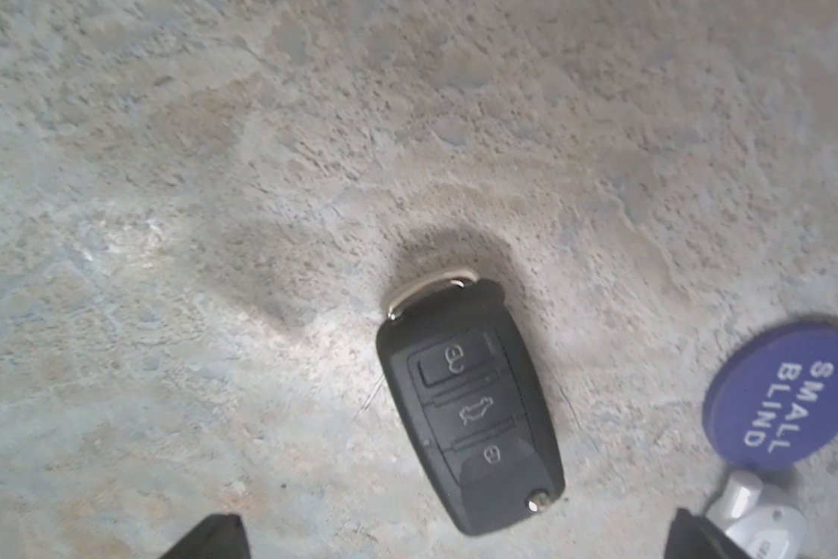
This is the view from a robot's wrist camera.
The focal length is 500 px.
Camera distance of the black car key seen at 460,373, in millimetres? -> around 111 mm
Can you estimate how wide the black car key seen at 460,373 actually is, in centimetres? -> around 3.1 cm
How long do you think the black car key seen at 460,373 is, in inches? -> around 2.6 in
